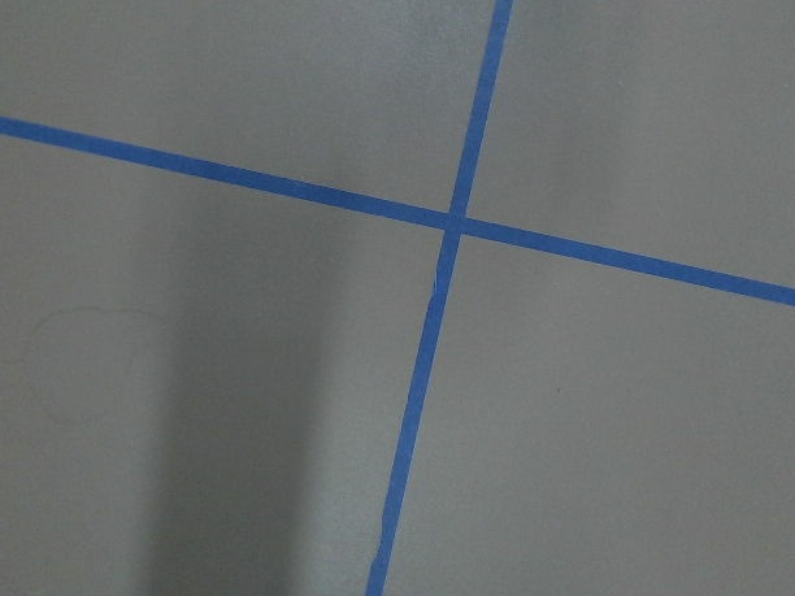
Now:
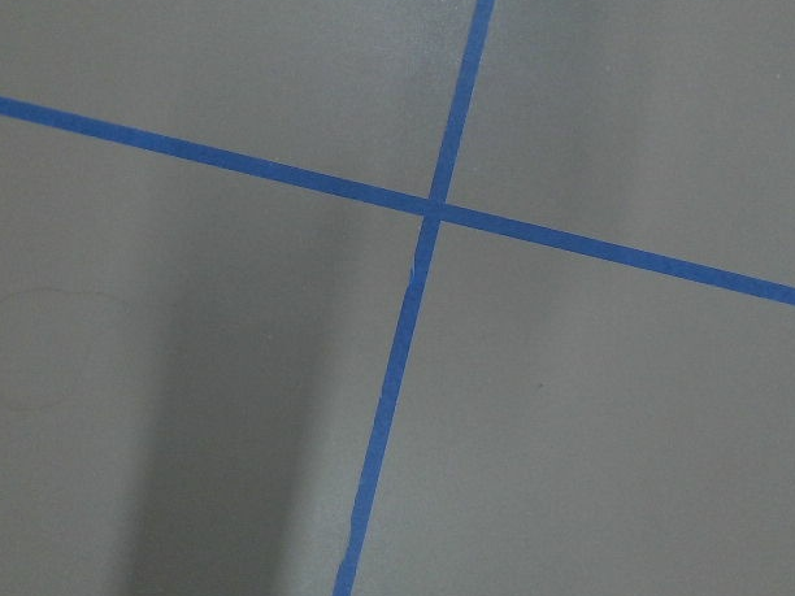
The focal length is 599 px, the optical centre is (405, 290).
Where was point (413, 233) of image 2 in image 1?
[435, 246]
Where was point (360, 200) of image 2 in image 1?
[383, 216]
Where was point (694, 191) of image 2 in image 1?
[704, 200]
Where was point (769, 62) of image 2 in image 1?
[776, 73]
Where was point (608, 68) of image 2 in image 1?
[620, 81]
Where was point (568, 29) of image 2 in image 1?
[581, 44]
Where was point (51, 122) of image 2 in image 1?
[82, 147]
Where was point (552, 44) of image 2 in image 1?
[566, 60]
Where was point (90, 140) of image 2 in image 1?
[121, 164]
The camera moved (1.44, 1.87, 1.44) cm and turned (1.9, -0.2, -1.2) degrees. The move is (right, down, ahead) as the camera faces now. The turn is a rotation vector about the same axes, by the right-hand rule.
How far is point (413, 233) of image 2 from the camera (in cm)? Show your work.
Same point in image 1: (435, 246)
Lens distortion: small
With the camera's turn undone = (435, 246) rotated by (-1.9, 0.2, 1.2) degrees = (438, 267)
Disparity in y = 267 − 233 = 34 px
Pixels from centre = 267 − 290 = -23 px
Depth = (focal length × move down − pixels from centre × move ahead) / disparity = (599 × 1.87 − (-23) × 1.44) / 34 = (1120.13 − (-33.12)) / 34 = 1153.25 / 34 = 33.9 cm
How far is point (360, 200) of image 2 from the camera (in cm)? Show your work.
Same point in image 1: (383, 216)
Lens distortion: small
With the camera's turn undone = (383, 216) rotated by (-1.9, 0.2, 1.2) degrees = (387, 236)
Disparity in y = 236 − 200 = 36 px
Pixels from centre = 236 − 290 = -54 px
Depth = (focal length × move down − pixels from centre × move ahead) / disparity = (599 × 1.87 − (-54) × 1.44) / 36 = (1120.13 − (-77.76)) / 36 = 1197.89 / 36 = 33.3 cm
